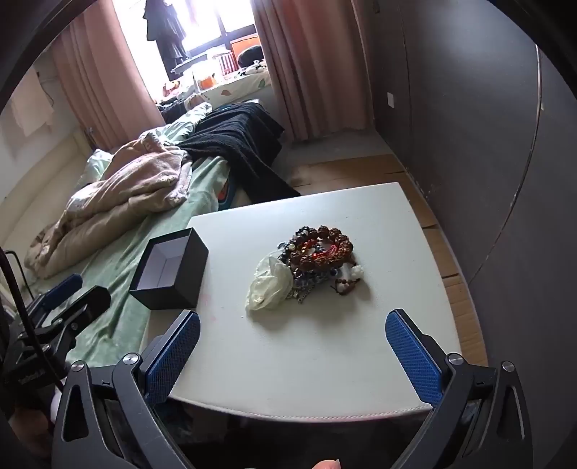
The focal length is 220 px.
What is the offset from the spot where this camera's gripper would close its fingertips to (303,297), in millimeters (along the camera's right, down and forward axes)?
(14, 25, 146)

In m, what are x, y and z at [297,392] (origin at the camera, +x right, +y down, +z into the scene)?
(0.006, 0.151, 0.198)

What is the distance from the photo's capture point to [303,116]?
140.5 cm

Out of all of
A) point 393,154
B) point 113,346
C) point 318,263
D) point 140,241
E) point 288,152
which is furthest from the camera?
point 288,152

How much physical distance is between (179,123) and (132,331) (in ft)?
3.99

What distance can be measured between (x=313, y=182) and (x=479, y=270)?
95.8cm

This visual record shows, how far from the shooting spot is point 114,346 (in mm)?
285

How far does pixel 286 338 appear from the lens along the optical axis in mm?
245

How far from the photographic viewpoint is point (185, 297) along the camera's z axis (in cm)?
28.2

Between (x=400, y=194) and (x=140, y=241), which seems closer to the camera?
(x=400, y=194)

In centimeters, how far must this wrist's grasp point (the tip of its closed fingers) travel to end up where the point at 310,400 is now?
13.5

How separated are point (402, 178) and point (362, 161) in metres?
0.30

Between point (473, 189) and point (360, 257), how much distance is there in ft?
1.86

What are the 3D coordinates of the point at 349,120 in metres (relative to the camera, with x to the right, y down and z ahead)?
(0.439, -0.961, 1.441)

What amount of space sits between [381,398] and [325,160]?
4.587 feet

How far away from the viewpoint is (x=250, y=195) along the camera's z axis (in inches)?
34.76

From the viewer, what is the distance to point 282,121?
1444 millimetres

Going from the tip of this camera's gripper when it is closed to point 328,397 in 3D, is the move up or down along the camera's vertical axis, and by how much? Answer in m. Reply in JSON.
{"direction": "down", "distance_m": 0.115}

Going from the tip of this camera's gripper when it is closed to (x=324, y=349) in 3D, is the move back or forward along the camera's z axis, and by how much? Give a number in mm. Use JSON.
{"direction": "forward", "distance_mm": 96}

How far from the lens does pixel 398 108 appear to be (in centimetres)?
94.8

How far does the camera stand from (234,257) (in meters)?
0.35

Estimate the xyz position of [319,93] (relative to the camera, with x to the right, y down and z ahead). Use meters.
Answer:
(0.195, -1.094, 1.289)

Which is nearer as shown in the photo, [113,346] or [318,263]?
[318,263]

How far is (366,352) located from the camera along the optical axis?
209mm

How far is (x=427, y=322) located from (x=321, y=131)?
1646 mm

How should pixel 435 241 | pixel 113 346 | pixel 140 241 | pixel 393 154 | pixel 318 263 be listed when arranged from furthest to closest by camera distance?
1. pixel 393 154
2. pixel 435 241
3. pixel 140 241
4. pixel 113 346
5. pixel 318 263

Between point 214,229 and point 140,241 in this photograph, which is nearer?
point 214,229
